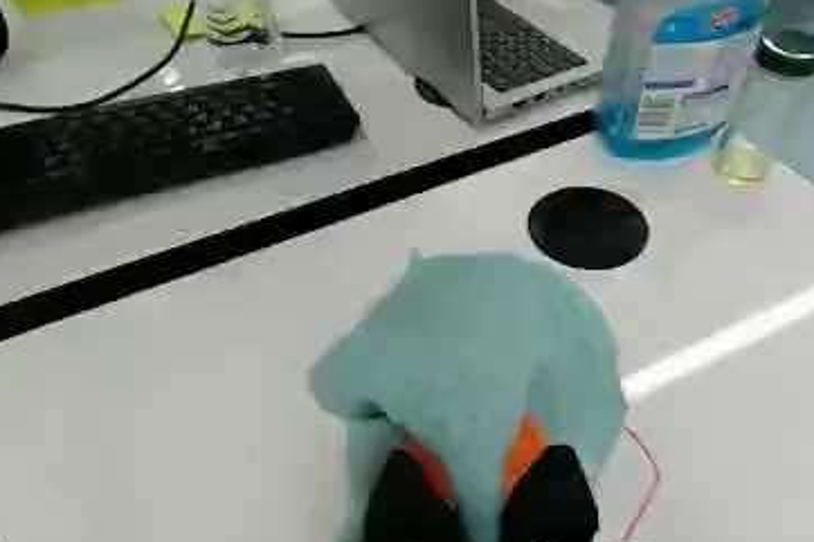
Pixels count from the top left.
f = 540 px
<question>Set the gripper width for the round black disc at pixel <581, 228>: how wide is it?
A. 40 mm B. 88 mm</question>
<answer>B</answer>
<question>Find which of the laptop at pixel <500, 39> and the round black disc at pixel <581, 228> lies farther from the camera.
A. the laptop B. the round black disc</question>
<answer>A</answer>
